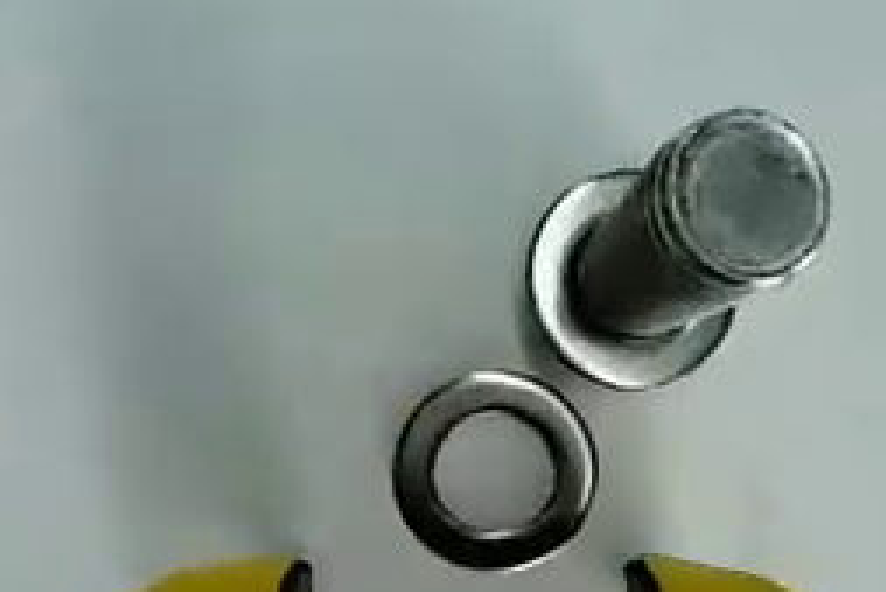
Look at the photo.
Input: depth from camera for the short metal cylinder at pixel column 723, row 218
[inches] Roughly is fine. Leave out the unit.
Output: 3
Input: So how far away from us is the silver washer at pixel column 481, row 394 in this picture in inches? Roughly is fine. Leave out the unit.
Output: 5
